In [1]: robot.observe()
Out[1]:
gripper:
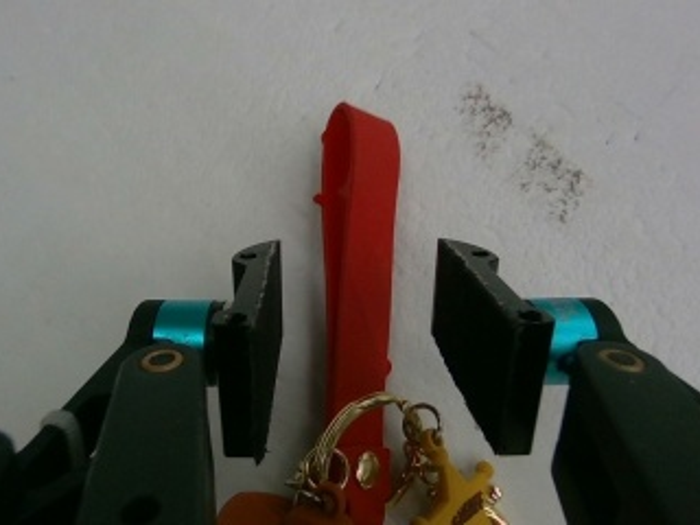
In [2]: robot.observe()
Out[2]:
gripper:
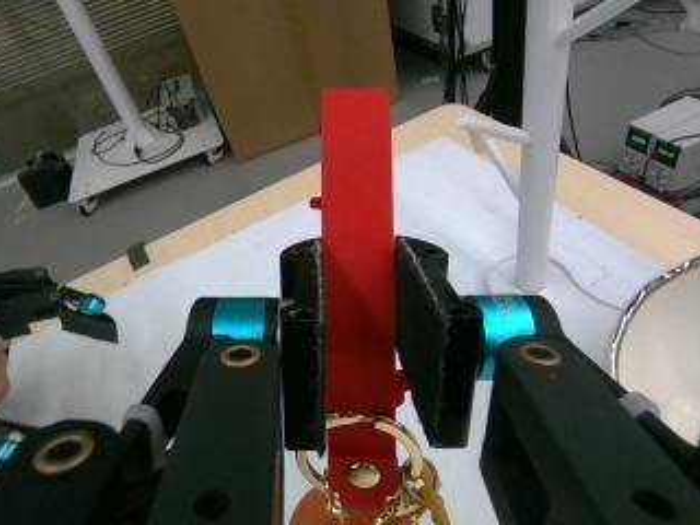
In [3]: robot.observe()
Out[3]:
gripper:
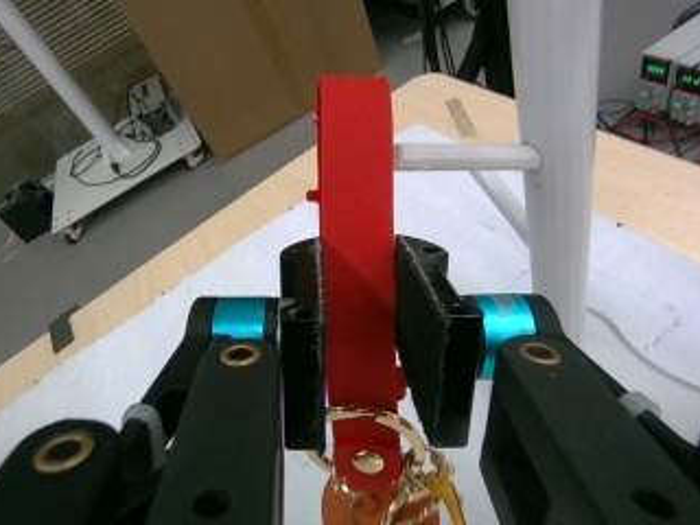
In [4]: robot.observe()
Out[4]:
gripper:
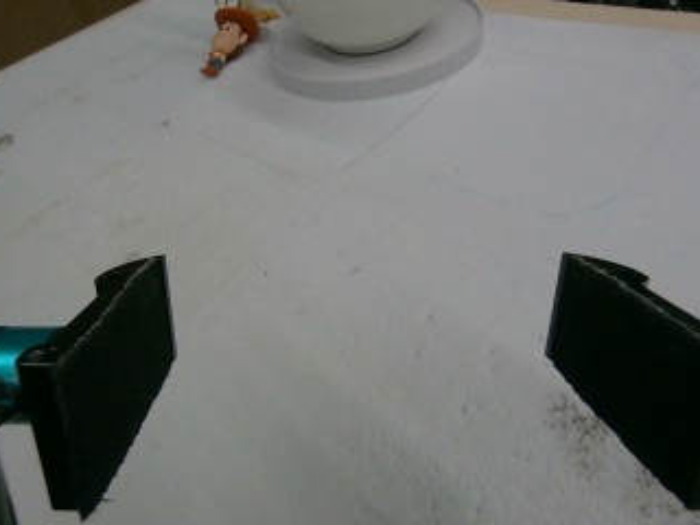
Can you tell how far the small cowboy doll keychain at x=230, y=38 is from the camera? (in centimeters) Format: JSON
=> {"result_cm": 40.0}
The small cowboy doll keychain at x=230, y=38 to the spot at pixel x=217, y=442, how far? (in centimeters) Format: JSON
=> {"result_cm": 34.9}
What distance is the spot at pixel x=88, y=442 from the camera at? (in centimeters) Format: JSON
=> {"result_cm": 6.6}
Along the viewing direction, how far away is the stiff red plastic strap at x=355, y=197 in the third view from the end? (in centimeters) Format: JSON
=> {"result_cm": 10.7}
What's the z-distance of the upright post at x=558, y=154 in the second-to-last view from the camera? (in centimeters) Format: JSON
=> {"result_cm": 13.8}
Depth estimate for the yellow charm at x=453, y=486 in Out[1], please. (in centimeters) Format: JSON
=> {"result_cm": 10.7}
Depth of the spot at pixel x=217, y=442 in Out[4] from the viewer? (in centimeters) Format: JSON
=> {"result_cm": 17.5}
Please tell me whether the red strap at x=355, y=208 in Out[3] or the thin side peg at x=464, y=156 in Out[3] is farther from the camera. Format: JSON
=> {"result": "thin side peg"}
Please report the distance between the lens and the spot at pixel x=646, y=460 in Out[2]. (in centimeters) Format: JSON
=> {"result_cm": 5.3}
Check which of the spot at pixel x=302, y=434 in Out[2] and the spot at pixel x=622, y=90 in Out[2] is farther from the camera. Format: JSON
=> {"result": "spot at pixel x=622, y=90 in Out[2]"}
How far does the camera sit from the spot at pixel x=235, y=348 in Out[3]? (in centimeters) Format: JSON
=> {"result_cm": 6.9}
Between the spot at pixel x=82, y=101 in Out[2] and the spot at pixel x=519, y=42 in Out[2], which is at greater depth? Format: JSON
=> {"result": "spot at pixel x=82, y=101 in Out[2]"}
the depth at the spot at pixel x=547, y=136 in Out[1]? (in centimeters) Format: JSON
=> {"result_cm": 16.0}
